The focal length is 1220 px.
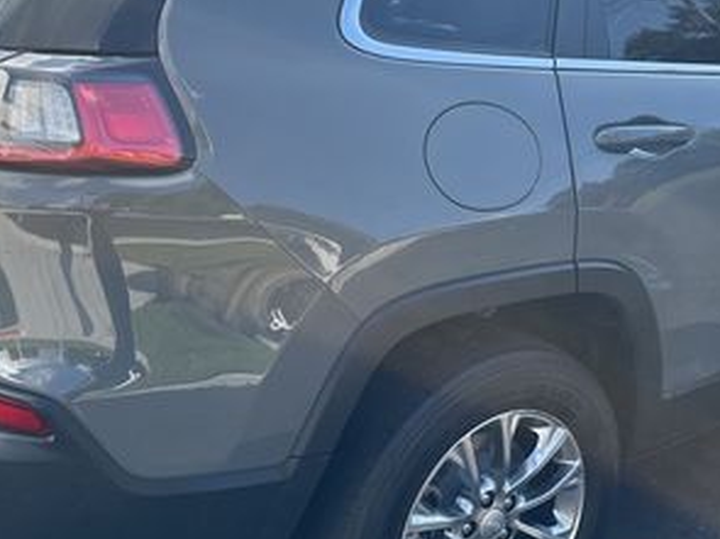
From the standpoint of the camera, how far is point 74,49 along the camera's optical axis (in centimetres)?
219

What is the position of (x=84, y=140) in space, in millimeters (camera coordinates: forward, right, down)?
(2105, -463, -218)

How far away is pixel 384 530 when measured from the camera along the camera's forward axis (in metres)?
2.48

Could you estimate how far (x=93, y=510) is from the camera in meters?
2.22

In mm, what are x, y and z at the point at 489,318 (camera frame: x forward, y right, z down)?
(2660, 285, 108)

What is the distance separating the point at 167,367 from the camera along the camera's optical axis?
217 cm

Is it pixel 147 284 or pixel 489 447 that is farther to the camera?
pixel 489 447

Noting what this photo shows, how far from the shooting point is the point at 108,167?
2.11m

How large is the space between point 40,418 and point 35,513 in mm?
185

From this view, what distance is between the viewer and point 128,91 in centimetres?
212

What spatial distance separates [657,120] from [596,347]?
0.56 metres

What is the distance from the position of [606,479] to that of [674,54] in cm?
104

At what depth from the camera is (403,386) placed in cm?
250

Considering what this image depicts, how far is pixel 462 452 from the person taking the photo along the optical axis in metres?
2.66

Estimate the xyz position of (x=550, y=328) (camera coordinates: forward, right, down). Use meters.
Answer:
(2.82, 0.45, 0.14)

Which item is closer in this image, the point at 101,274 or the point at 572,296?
the point at 101,274

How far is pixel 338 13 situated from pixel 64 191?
625 mm

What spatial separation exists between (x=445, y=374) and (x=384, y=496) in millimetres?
282

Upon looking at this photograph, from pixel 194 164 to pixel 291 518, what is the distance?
733 mm

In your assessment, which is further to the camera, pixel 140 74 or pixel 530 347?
pixel 530 347

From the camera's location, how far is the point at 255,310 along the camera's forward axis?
2.22 meters
